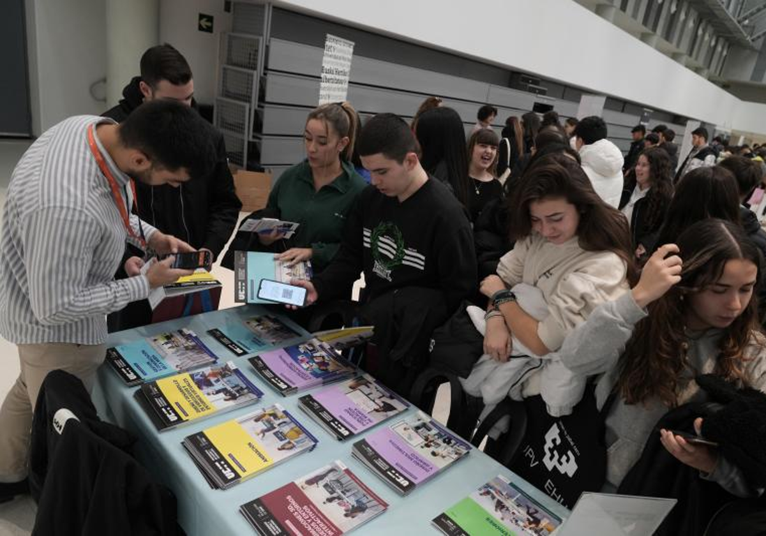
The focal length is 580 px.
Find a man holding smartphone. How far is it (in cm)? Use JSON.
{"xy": [399, 251], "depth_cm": 177.4}
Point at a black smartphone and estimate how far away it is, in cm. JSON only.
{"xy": [693, 438], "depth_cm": 116.1}
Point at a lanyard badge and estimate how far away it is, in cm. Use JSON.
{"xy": [115, 189], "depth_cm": 138.6}
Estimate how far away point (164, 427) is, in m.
1.355
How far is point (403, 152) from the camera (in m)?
1.698
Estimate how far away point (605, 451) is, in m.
1.388
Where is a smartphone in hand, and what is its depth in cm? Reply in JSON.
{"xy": [191, 260], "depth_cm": 159.2}
